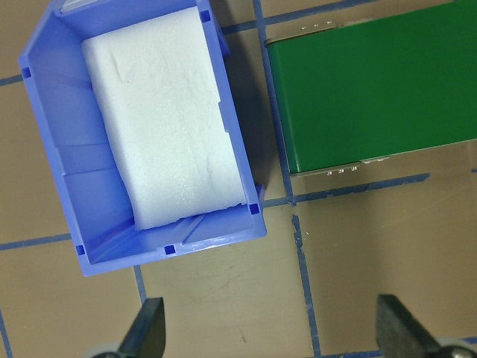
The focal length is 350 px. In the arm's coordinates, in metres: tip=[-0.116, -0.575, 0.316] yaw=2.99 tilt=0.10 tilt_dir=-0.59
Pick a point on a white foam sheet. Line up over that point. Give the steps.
White foam sheet: pixel (150, 67)
Spot straight below the gripper: (271, 204)
Offset right in the image ≈ -0.151 m
Offset up in the image ≈ 0.183 m
Image right, in the arm's axes = (cos(yaw), sin(yaw)) = (cos(2.99), sin(2.99)) = (-0.989, 0.151)
Image up, in the arm's axes = (-sin(yaw), cos(yaw)) = (-0.151, -0.989)
Move = offset right * image right + offset up * image up = -0.151 * (-0.989, 0.151) + 0.183 * (-0.151, -0.989) = (0.122, -0.204) m
New position = tip + move = (-0.116, -0.575) + (0.122, -0.204) = (0.006, -0.779) m
Length of the move = sqrt(0.122^2 + (-0.204)^2) = 0.238 m
Lined up already (within 0.02 m)? 0.238 >= 0.02, so no
